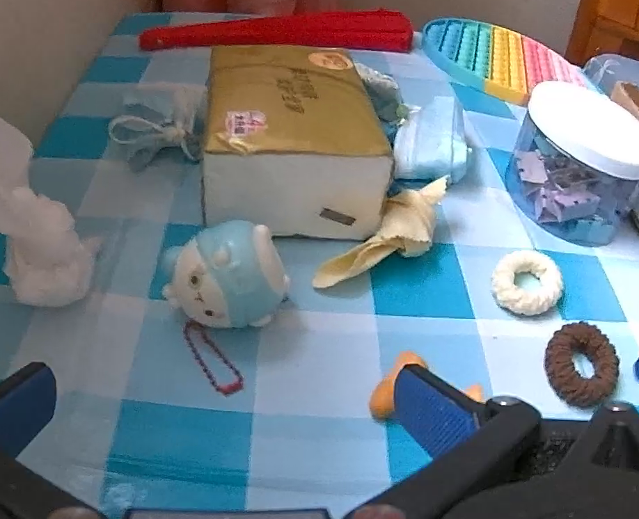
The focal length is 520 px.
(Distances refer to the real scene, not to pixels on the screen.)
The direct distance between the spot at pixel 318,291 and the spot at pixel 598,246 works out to 20.7 cm.
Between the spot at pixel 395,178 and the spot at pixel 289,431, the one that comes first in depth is the spot at pixel 289,431.
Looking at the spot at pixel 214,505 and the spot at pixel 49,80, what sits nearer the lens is the spot at pixel 214,505.
